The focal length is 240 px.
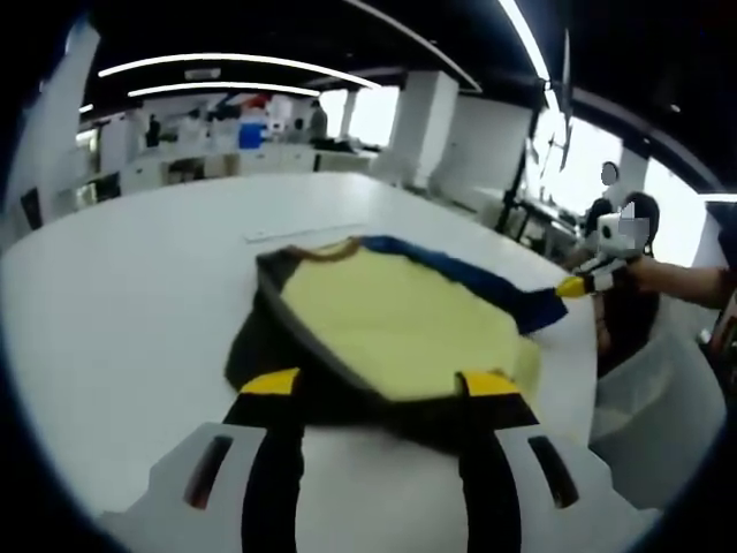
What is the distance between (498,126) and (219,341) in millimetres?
5118

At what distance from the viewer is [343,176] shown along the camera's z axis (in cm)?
106.1

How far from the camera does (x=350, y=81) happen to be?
466.8cm

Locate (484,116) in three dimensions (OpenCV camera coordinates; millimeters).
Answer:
(2087, -3030, 3789)

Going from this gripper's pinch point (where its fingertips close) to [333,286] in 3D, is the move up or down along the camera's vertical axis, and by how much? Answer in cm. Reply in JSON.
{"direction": "up", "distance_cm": 3.0}

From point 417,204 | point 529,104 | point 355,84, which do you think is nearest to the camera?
point 417,204

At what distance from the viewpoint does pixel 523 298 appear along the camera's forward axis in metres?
0.32

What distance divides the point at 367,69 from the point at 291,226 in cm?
558.5

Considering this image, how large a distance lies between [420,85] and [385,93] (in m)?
1.31

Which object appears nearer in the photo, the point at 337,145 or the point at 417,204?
the point at 417,204

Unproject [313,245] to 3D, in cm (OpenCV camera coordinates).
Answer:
(-11.3, -4.4, 41.9)

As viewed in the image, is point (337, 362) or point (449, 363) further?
point (449, 363)

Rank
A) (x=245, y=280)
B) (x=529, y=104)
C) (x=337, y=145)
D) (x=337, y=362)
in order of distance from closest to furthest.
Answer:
1. (x=337, y=362)
2. (x=245, y=280)
3. (x=337, y=145)
4. (x=529, y=104)

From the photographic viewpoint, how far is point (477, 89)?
358.6 centimetres

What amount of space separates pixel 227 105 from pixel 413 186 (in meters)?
4.94

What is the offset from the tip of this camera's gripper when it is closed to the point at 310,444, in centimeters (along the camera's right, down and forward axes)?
(-4.8, 8.0, 2.1)

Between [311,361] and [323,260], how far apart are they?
0.20 metres

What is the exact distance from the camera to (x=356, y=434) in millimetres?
160

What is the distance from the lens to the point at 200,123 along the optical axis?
12.464 feet

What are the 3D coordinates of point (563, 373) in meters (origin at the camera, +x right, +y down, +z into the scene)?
(0.259, 0.144, 0.246)

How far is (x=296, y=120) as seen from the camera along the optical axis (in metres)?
3.85

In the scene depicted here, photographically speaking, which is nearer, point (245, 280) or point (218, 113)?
point (245, 280)

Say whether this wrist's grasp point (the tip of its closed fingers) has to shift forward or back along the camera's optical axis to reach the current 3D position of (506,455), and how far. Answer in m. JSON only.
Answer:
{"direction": "back", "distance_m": 0.076}

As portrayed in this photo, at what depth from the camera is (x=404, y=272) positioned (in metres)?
0.39

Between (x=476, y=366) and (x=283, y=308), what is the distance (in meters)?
0.20

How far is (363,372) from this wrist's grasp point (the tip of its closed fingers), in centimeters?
8.7

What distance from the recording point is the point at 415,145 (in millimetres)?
3958
